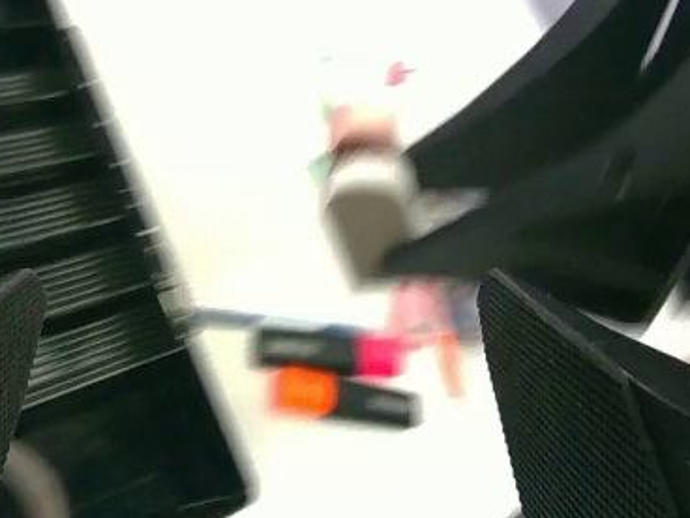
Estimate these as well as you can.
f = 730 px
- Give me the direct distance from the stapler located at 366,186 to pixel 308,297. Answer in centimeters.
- Close to 31.3 cm.
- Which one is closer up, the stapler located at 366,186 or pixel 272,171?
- Looks like the stapler located at 366,186.
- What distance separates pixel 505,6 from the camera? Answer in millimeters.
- Looks like 777 mm.
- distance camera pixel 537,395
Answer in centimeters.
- Somewhere near 12.1 cm.
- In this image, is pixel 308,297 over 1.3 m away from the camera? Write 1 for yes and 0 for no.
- 0
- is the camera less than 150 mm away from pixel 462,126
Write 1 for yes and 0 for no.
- 0
